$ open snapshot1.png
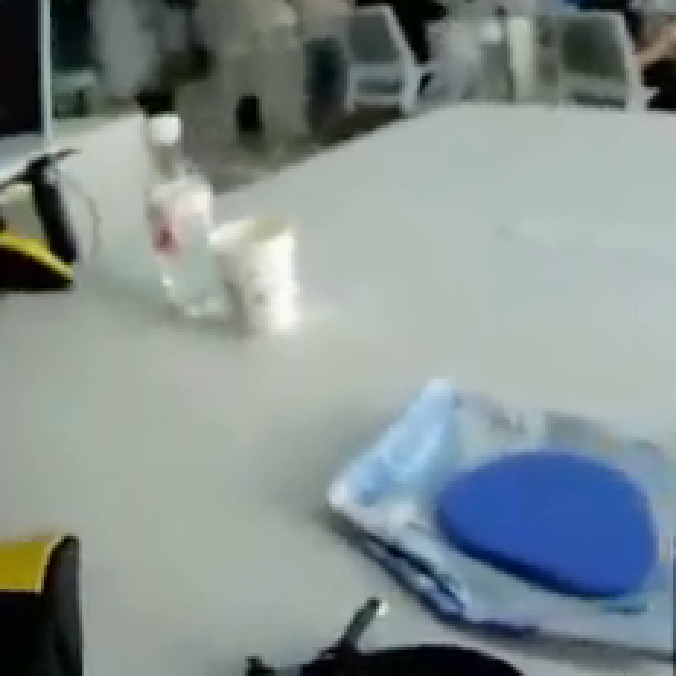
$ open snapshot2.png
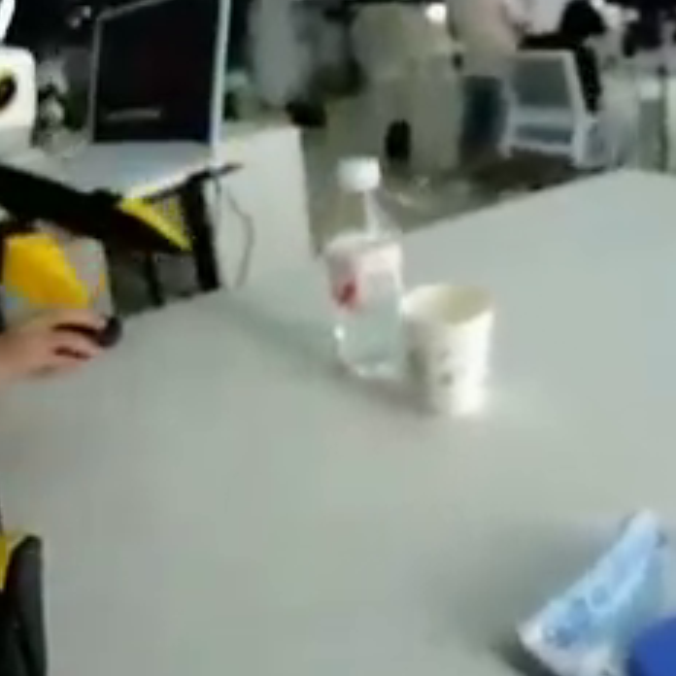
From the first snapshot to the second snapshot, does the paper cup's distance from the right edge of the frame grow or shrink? Shrink
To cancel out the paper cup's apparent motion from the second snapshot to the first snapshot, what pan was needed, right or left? Left
